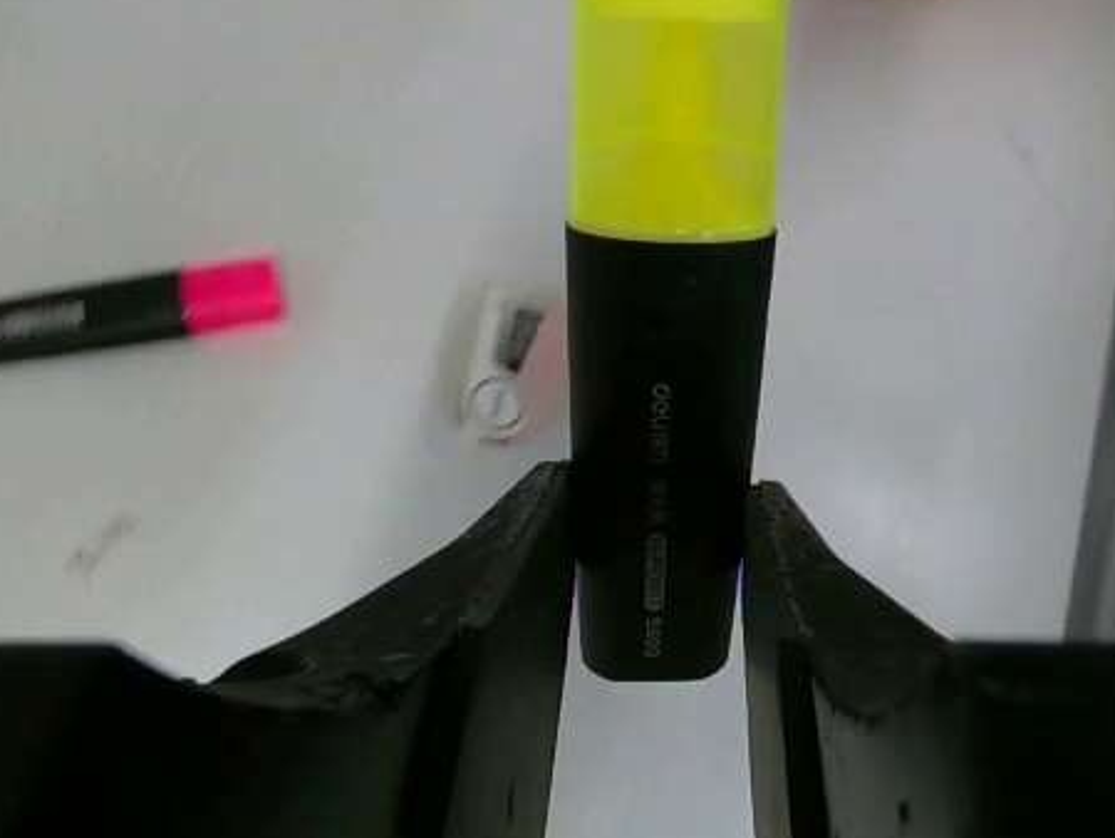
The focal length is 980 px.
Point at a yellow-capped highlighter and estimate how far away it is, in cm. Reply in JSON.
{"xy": [677, 43], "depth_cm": 11.4}
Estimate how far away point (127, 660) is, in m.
0.039
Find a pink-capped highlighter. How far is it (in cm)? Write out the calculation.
Pixel: (209, 298)
Endpoints: (119, 281), (130, 342)
Apparent size = √((130 - 119)² + (342 - 281)²) = 62 px
Physical size ≈ 2.3 cm
Distance from the camera = focal length × physical size / apparent size = 980 × 2.3 / 62 = 36.4 cm
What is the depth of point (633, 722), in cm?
37.8
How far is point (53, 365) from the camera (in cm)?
35.7
